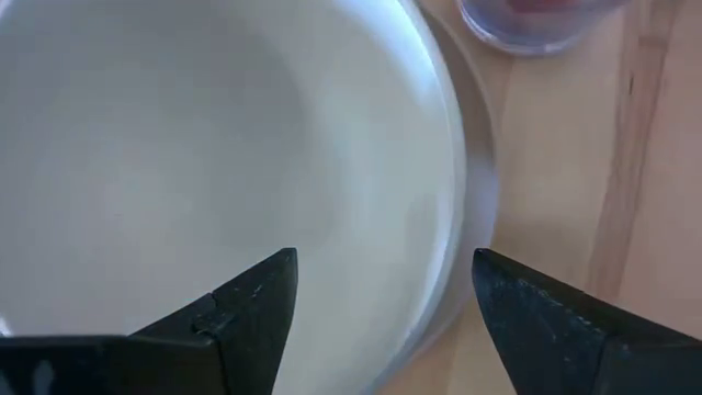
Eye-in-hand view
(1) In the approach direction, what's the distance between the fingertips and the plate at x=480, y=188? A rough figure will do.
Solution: 4 cm
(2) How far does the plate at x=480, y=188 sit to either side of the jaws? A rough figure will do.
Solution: Right by 4 cm
